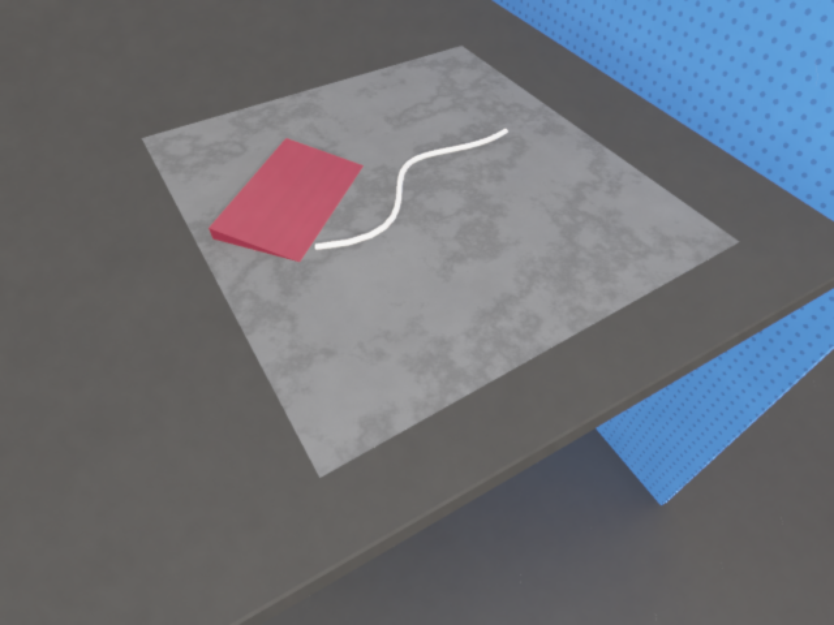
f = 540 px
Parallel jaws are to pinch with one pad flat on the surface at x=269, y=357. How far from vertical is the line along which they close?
0 degrees.
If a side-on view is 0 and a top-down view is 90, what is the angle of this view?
51 degrees.
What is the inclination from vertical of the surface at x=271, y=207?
81 degrees.
